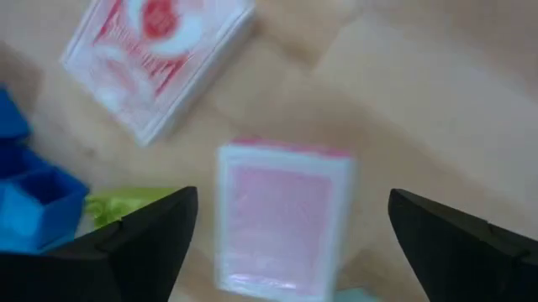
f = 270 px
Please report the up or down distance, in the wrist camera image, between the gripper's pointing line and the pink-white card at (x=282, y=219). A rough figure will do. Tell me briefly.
3 centimeters down.
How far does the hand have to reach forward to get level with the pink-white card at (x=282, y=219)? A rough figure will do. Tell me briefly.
3 centimeters or so.
